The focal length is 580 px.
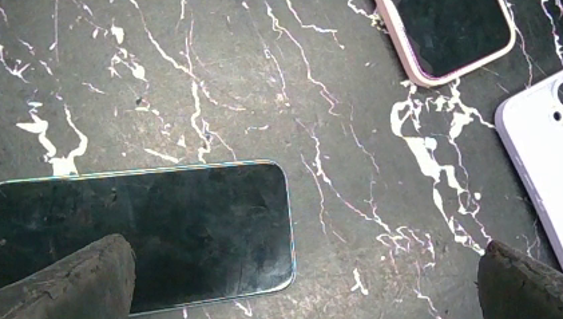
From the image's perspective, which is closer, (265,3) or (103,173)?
(103,173)

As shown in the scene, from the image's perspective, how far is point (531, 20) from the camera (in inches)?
14.38

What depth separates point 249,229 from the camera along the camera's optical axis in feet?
0.986

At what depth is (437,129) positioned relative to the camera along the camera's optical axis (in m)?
0.341

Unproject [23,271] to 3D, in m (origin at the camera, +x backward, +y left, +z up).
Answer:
(-0.273, 0.120, -0.052)

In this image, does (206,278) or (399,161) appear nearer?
(206,278)

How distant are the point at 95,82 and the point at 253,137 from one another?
85 mm

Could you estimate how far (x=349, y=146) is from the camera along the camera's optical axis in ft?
1.071

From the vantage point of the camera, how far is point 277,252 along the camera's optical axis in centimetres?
30.3

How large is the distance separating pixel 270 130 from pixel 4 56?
136mm

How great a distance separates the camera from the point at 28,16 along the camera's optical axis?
29.5cm

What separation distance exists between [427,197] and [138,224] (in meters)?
0.163

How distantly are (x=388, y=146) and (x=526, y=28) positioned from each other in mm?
126

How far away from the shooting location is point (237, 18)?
320mm

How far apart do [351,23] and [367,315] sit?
16.6cm

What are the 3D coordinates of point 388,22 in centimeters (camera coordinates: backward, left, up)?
(-33.1, -6.2, 7.8)

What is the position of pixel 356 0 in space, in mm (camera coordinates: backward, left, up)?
(-338, -44, 92)

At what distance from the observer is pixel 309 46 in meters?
0.328

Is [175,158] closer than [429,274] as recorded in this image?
Yes

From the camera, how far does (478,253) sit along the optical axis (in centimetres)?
33.8

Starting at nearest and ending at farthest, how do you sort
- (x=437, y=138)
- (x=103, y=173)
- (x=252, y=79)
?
1. (x=103, y=173)
2. (x=252, y=79)
3. (x=437, y=138)

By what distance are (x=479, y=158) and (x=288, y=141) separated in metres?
0.119

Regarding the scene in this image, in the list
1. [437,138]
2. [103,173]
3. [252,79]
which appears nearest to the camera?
[103,173]
